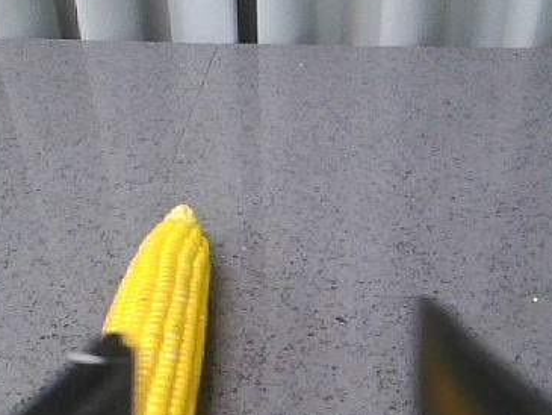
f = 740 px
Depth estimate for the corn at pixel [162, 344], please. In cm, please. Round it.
Roughly 32 centimeters.

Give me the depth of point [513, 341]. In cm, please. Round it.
Roughly 39 centimeters.

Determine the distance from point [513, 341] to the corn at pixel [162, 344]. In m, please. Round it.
Roughly 0.18 meters.

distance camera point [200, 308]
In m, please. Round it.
Roughly 0.36 meters.

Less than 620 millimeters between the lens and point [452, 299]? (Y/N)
Y.

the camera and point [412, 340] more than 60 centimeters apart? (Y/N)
N.

